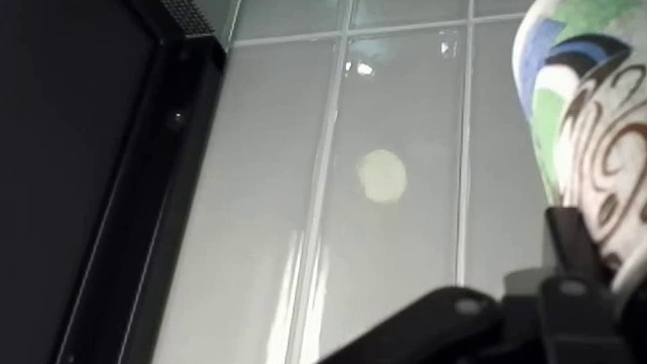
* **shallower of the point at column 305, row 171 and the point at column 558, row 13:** point at column 558, row 13
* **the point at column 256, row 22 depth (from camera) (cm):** 66
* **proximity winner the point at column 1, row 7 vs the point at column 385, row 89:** point at column 1, row 7
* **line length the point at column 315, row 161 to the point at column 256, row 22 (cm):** 17
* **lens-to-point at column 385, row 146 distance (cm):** 55
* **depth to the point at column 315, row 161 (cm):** 56
